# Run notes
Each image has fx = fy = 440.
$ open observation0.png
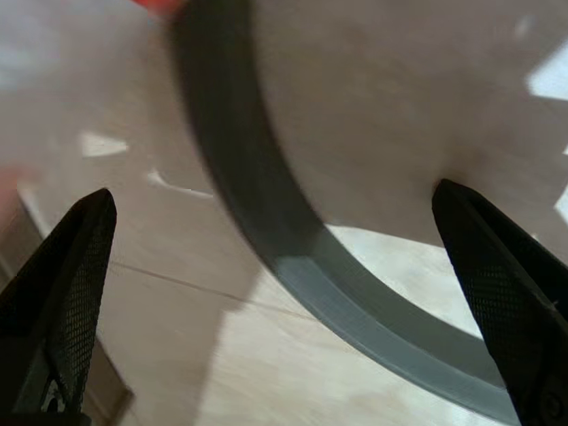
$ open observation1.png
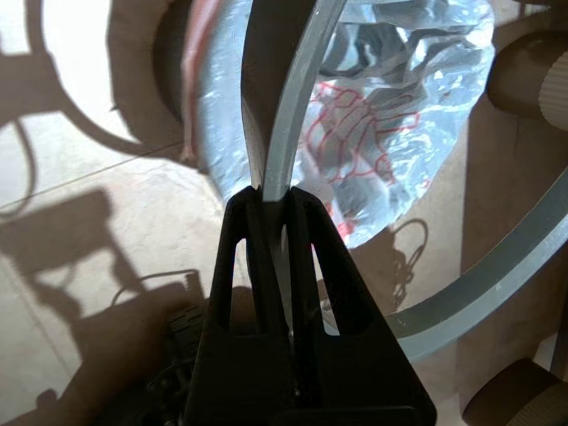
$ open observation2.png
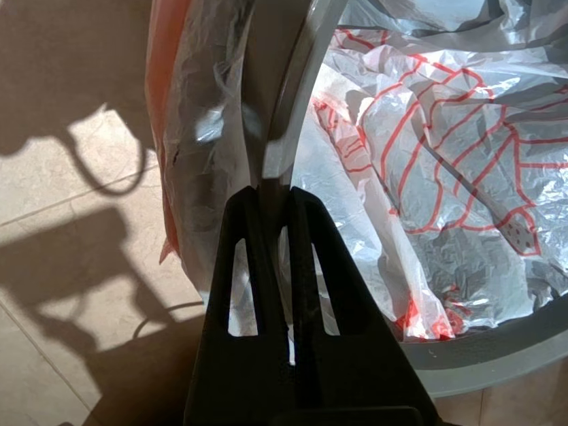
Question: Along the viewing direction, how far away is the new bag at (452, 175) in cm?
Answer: 23.7

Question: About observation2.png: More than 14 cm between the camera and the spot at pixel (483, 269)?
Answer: Yes.

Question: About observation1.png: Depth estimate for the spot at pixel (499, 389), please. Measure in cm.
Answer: 117.2

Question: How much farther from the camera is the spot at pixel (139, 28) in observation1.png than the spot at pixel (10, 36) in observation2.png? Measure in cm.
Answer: 18.2

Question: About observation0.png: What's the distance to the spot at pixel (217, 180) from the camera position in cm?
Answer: 16.2

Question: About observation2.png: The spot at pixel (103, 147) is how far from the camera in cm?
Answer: 40.9

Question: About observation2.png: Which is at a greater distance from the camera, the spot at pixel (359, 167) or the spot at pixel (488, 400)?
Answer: spot at pixel (488, 400)

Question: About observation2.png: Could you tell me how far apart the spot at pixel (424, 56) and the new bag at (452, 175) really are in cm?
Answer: 7.0

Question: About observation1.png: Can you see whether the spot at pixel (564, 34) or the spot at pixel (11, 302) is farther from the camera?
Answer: spot at pixel (564, 34)

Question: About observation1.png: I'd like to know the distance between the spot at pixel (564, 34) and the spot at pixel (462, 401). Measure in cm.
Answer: 88.3

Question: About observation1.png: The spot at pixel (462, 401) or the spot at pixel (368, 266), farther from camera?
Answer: spot at pixel (462, 401)

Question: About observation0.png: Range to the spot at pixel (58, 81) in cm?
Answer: 15.3

